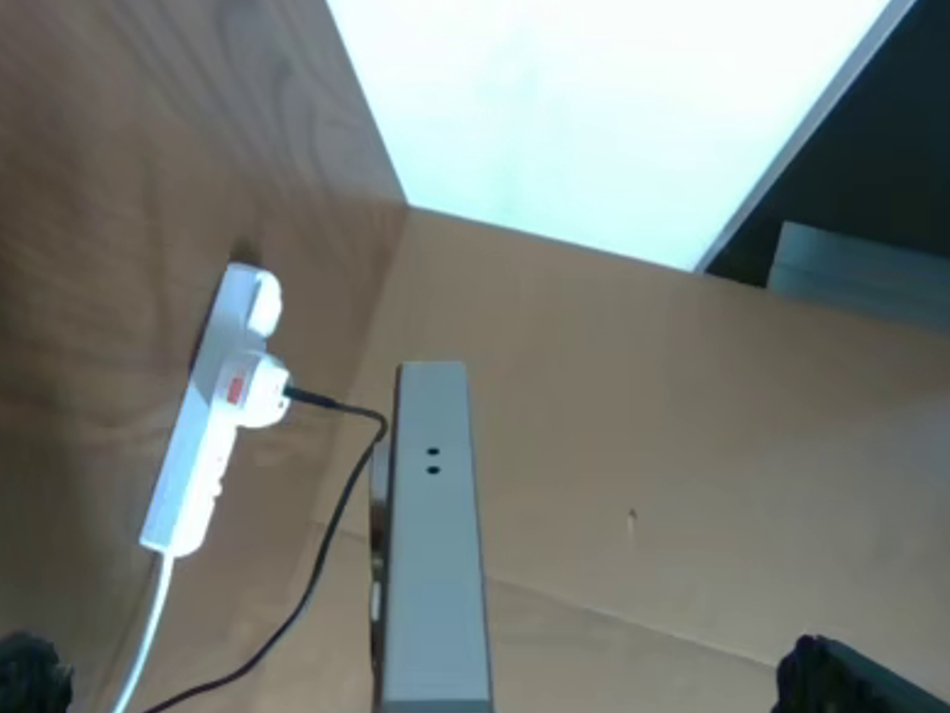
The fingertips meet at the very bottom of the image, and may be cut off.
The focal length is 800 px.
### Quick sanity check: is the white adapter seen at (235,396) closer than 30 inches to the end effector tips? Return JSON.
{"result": true}

